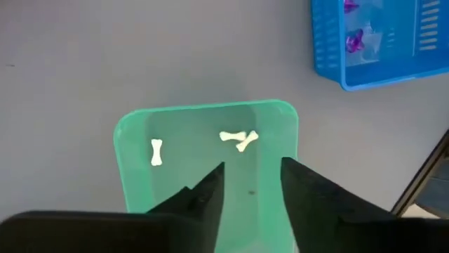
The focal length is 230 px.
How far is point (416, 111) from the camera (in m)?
0.28
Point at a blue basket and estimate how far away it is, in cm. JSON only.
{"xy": [403, 24], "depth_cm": 24.0}
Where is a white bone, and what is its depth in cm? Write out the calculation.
Position in the image: (253, 136)
Edges: (238, 149), (256, 133)
Size in pixels = sqrt((256 - 238)^2 + (149 - 133)^2) = 24 px
Physical size ≈ 2.4 cm
Depth = focal length * physical size / size in pixels = 230 * 2.4 / 24 = 23.0 cm
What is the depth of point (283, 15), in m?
0.21
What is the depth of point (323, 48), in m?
0.21
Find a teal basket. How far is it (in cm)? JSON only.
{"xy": [255, 229], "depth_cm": 26.1}
